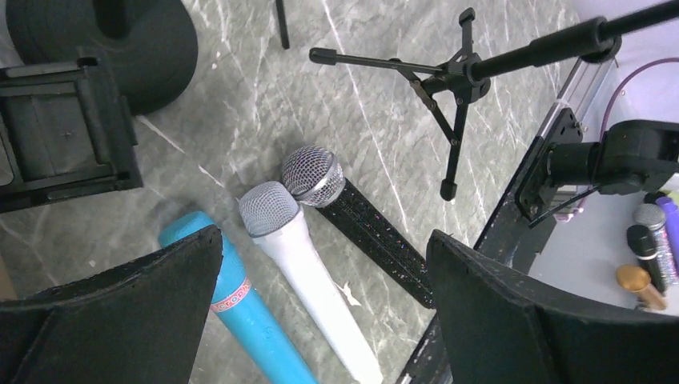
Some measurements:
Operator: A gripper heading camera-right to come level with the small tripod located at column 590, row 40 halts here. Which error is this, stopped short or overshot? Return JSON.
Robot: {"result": "stopped short"}
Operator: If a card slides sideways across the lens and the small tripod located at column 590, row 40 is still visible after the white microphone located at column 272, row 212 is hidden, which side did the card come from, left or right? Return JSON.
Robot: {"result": "left"}
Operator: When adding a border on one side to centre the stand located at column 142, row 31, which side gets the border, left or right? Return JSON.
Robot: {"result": "left"}
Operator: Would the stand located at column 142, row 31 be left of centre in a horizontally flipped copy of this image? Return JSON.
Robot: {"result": "no"}
